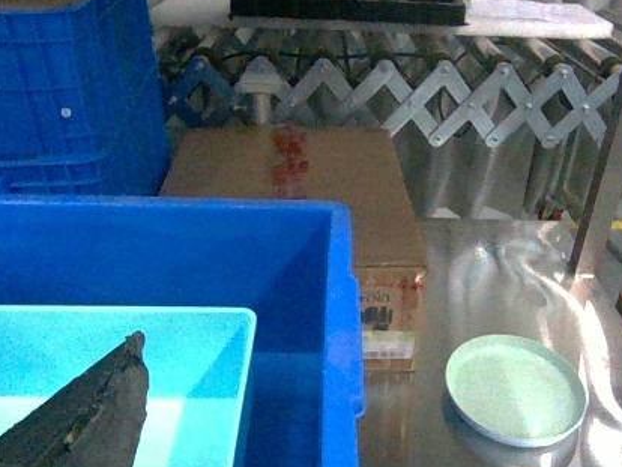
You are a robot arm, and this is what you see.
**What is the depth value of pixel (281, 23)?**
115.6 cm

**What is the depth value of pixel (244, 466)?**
50.4 cm

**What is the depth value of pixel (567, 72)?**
104.5 cm

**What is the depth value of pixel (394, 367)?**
83.0 cm

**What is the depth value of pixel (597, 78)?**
107.1 cm

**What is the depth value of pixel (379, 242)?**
80.0 cm

